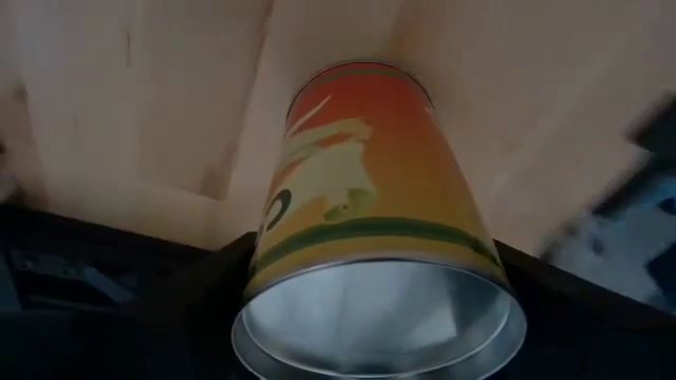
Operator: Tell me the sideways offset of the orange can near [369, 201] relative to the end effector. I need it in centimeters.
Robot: 0.4 cm left
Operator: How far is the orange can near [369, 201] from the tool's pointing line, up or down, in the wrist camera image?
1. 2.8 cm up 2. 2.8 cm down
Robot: 1
